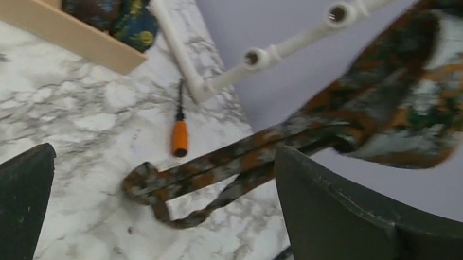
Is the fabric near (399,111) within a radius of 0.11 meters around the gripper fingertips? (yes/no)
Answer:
no
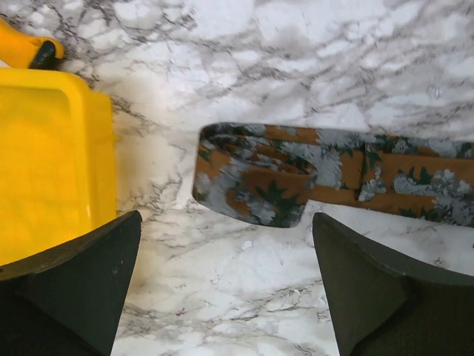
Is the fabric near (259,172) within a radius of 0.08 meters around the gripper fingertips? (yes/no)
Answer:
yes
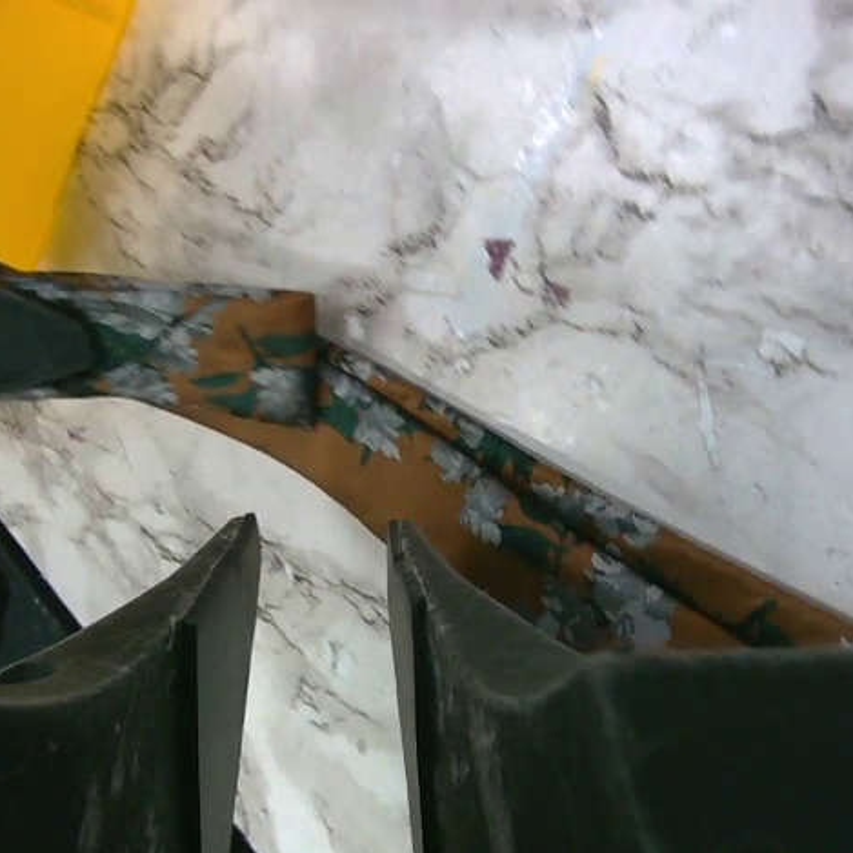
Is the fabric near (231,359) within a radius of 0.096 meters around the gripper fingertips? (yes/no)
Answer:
yes
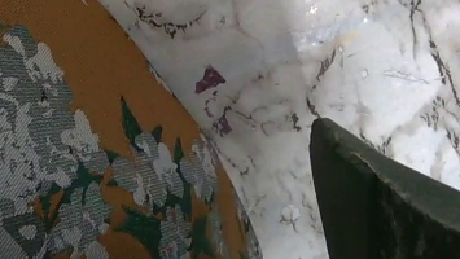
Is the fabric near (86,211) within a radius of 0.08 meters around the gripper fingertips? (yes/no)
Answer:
yes
